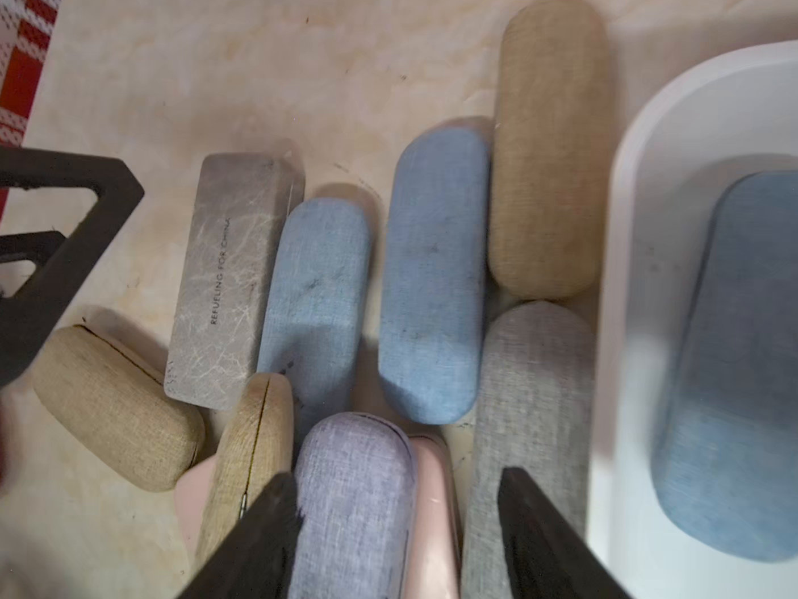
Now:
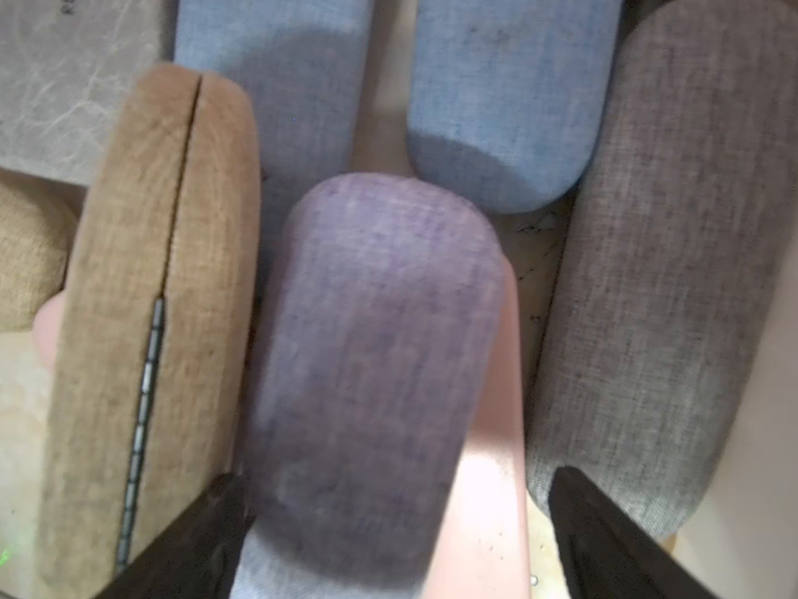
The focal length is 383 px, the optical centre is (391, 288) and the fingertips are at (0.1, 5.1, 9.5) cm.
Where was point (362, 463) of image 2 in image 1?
[339, 584]
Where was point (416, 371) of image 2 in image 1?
[363, 527]
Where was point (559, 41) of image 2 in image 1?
[445, 339]
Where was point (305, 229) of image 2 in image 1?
[310, 449]
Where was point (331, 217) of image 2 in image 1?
[322, 443]
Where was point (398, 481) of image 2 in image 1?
[358, 595]
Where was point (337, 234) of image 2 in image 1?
[325, 452]
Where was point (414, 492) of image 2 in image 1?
out of view
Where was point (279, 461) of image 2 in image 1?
[296, 584]
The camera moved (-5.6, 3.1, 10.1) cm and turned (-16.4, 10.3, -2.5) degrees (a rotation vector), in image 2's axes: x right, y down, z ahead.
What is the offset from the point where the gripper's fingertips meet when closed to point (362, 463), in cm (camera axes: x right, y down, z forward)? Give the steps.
Same point in image 1: (339, 584)
Lens distortion: small
Corrected for the turn = (339, 584) rotated by (16.4, -10.3, 2.5) degrees = (270, 441)
Shift in x = 270 - 362 = -92 px
Pixels from centre = 270 - 391 = -121 px
Depth = (focal length * move right - pixels from centre * move ahead) / shift = (383 * (-5.6) - (-121) * 10.1) / (-92) = (-2144.8 - (-1222.1)) / (-92) = -922.7 / (-92) = 10.0 cm
Right of the camera: about -0.7 cm
Down from the camera: about 4.3 cm
From the fingertips = (right, down, depth) - fingertips = (-0.7, 4.3, 10.0) - (0.1, 5.1, 9.5) = (-0.8, -0.8, 0.5) cm
If I closed now, would that point be between the fingertips? maybe
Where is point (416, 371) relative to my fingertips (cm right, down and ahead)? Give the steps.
Same point in image 1: (363, 527)
Lens distortion: small
Corrected for the turn = (363, 527) rotated by (16.4, -10.3, 2.5) degrees = (292, 396)
Shift in x = 292 - 416 = -124 px
Pixels from centre = 292 - 391 = -99 px
Depth = (focal length * move right - pixels from centre * move ahead) / shift = (383 * (-5.6) - (-99) * 10.1) / (-124) = (-2144.8 - (-999.9)) / (-124) = -1144.9 / (-124) = 9.2 cm
Right of the camera = (x - centre x) * depth / focal length = (416 - 391) * 9.2 / 383 = 0.6 cm
Down from the camera = (y - centre y) * depth / focal length = (371 - 288) * 9.2 / 383 = 2.0 cm
From the fingertips = (right, down, depth) - fingertips = (0.6, 2.0, 9.2) - (0.1, 5.1, 9.5) = (0.5, -3.1, -0.3) cm
If I closed now, would that point be between the fingertips? no
